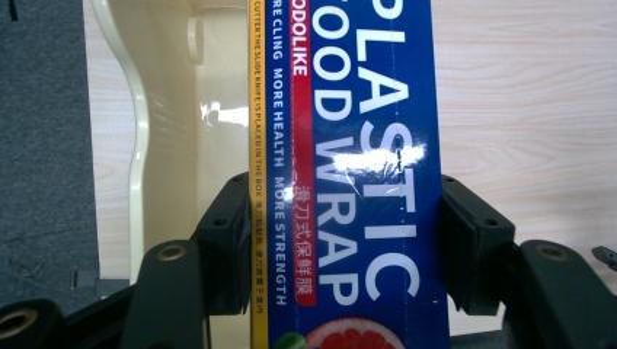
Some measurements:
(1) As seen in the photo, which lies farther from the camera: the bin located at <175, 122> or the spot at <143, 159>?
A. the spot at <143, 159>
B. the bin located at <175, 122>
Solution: B. the bin located at <175, 122>
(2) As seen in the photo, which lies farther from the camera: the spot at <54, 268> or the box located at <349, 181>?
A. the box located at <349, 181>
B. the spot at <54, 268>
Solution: B. the spot at <54, 268>
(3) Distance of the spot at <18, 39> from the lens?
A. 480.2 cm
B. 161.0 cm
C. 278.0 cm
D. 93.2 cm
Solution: D. 93.2 cm
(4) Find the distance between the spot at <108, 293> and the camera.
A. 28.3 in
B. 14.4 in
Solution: B. 14.4 in
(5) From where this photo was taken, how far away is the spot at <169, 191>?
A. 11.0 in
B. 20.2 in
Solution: A. 11.0 in
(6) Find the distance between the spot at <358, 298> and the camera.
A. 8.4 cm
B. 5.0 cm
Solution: A. 8.4 cm
